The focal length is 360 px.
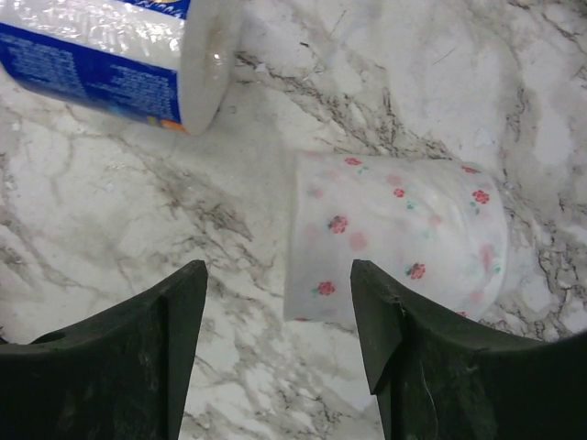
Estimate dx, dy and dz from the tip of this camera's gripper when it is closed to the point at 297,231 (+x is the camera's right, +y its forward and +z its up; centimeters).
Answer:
(0.8, 3.4, 1.3)

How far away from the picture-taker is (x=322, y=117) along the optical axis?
0.898ft

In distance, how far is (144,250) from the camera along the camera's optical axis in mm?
291

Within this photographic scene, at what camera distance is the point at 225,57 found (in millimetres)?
243

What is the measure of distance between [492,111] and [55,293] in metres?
0.380

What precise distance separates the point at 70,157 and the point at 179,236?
0.103 meters

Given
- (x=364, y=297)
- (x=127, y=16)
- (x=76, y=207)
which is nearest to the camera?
(x=364, y=297)

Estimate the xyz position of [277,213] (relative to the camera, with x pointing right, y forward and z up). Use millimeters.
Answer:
(-14, 286, 7)

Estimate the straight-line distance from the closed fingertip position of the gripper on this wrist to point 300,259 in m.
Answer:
0.036

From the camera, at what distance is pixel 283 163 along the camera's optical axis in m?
0.279

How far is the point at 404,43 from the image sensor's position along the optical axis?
26.5 cm

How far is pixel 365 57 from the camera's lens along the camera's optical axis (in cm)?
26.6

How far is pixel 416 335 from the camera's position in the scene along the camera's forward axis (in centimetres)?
7.7

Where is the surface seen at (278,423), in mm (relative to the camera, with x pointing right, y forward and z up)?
(-15, 318, -179)

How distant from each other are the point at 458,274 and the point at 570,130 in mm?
184

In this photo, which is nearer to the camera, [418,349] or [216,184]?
[418,349]

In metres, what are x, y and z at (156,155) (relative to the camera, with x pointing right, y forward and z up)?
(-0.107, 0.278, 0.051)

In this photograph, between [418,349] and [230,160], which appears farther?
[230,160]

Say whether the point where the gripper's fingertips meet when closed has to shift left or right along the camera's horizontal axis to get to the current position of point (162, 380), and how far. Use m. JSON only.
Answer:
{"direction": "left", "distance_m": 0.029}

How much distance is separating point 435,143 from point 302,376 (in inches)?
8.70

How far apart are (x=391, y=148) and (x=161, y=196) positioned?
0.599ft

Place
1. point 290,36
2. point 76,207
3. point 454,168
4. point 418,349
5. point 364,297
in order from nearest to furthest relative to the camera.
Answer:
point 418,349 < point 364,297 < point 454,168 < point 290,36 < point 76,207

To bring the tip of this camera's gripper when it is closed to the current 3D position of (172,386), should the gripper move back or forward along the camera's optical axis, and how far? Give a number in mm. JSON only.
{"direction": "back", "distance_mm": 44}

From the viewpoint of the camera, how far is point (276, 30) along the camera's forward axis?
26.3 cm

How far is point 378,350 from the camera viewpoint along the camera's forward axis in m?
0.106

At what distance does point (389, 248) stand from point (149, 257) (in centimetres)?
19.8

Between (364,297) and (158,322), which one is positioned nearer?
(158,322)
